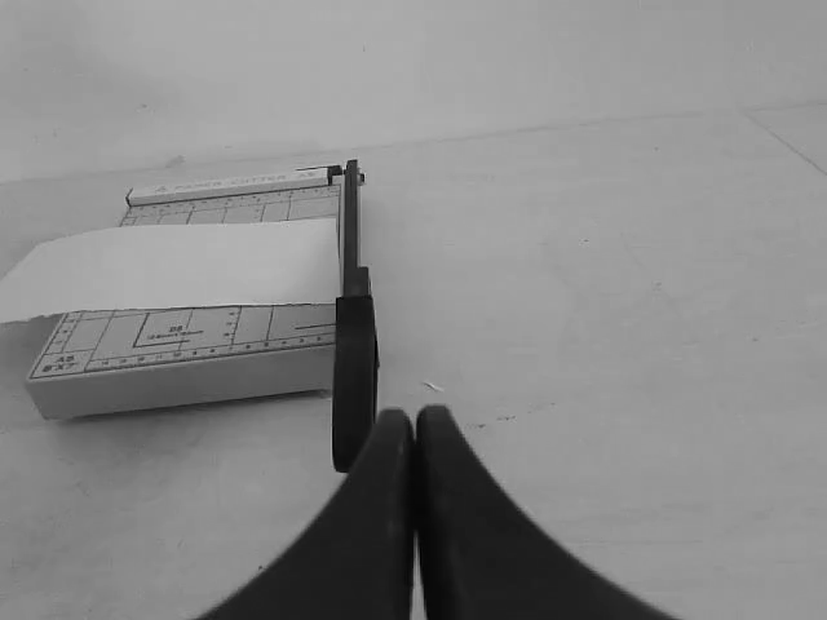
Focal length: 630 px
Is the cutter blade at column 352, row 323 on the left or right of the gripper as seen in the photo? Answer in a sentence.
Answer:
The cutter blade at column 352, row 323 is positioned to the gripper's left.
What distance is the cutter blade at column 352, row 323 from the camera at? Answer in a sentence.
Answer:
The cutter blade at column 352, row 323 appears at a camera distance of 32.9 cm.
